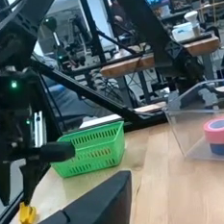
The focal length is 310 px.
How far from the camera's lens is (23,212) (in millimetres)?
529

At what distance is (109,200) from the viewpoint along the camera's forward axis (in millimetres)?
80

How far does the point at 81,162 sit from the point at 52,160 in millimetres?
138

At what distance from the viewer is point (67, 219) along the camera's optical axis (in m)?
0.071

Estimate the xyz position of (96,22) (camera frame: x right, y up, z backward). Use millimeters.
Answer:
(-100, 667, -2438)

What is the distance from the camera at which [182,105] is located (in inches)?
25.96

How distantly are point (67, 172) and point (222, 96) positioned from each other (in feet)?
1.313

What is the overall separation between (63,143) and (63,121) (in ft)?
1.158

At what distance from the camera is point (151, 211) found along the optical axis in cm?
43.3

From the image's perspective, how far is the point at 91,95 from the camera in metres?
0.783

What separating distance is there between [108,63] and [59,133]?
140.5cm

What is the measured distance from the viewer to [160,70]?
2.320 feet

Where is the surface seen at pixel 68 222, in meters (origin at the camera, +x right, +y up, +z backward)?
(-0.009, -0.024, -0.069)

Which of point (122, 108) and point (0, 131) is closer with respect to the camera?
point (0, 131)

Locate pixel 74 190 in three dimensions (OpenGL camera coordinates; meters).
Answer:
(-0.066, -0.143, -0.583)

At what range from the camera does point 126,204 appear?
3.73 inches

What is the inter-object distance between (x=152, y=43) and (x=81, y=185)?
33.1 cm

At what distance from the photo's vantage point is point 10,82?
1.632 ft

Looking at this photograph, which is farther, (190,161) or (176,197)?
(190,161)

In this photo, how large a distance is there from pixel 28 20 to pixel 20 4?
29mm

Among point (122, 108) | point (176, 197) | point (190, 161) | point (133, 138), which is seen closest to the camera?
point (176, 197)

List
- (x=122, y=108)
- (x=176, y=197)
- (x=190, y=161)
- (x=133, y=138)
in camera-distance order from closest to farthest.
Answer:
(x=176, y=197), (x=190, y=161), (x=133, y=138), (x=122, y=108)
